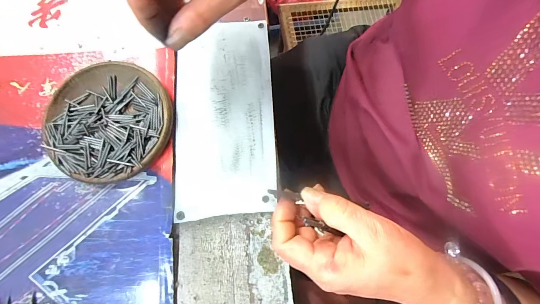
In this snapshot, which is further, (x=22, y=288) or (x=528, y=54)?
(x=22, y=288)

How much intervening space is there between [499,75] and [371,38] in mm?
177

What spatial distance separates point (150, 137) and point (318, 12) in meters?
0.614

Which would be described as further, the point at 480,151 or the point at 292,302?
the point at 292,302

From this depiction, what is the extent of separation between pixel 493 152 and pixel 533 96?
0.142 ft

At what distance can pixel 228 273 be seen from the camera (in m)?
0.245

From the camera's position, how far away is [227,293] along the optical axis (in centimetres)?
24.1

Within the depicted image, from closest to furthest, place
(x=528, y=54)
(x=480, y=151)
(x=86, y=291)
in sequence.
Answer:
(x=528, y=54)
(x=480, y=151)
(x=86, y=291)

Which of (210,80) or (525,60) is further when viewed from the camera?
(210,80)

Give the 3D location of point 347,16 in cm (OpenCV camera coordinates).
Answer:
(19.9, -34.8, 71.9)

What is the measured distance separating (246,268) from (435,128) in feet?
0.677

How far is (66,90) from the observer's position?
26.6 cm

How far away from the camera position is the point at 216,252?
0.815 ft

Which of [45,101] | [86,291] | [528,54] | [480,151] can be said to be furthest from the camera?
[45,101]

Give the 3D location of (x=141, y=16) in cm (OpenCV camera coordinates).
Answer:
(-8.4, -8.9, 18.4)

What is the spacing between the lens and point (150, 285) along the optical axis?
23.7cm

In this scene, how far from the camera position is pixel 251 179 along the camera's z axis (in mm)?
256

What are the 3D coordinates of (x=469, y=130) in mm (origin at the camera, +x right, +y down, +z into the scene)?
(160, -17, 224)

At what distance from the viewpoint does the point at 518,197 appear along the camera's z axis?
7.40 inches

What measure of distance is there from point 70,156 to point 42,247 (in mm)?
83

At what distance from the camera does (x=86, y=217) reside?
25.0 centimetres

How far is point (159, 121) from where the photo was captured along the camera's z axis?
261 mm

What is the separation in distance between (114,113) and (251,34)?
0.156m
